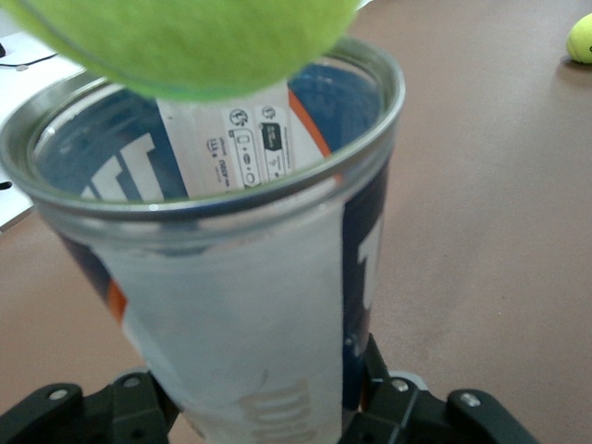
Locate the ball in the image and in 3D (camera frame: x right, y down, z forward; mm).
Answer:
(185, 42), at (-24, -38, 74)

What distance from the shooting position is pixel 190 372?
0.09 m

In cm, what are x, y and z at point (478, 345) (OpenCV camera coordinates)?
(12.2, 8.1, 24.3)

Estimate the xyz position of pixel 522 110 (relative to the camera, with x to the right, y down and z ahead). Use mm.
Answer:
(283, -146, 450)

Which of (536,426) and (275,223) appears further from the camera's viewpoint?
(536,426)

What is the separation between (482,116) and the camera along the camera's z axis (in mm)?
446

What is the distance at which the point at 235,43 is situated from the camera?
0.08 metres

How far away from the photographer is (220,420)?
0.348 feet

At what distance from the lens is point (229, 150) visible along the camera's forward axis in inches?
5.69

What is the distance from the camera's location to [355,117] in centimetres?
12.0

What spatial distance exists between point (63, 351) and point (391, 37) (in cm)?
68.3

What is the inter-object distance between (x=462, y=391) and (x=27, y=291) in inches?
12.82

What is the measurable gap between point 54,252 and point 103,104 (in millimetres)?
262

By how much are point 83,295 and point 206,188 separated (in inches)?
8.07

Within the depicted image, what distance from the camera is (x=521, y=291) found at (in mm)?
270

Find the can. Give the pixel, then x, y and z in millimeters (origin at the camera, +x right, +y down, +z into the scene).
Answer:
(250, 305), at (-10, 17, 75)

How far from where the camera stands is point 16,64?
0.71 m

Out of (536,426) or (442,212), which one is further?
(442,212)

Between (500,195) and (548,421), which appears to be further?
(500,195)
